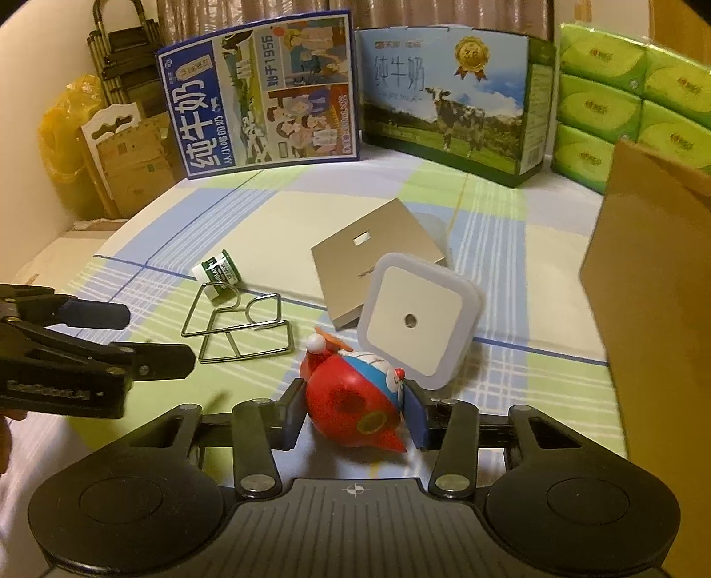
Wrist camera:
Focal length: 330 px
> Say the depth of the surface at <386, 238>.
23.9 cm
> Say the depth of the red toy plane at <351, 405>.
11.4 cm
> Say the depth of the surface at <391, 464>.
15.3 cm
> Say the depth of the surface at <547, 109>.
33.0 cm
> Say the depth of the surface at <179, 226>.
35.1 cm
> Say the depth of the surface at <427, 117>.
39.1 cm
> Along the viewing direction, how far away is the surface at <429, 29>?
29.8 cm
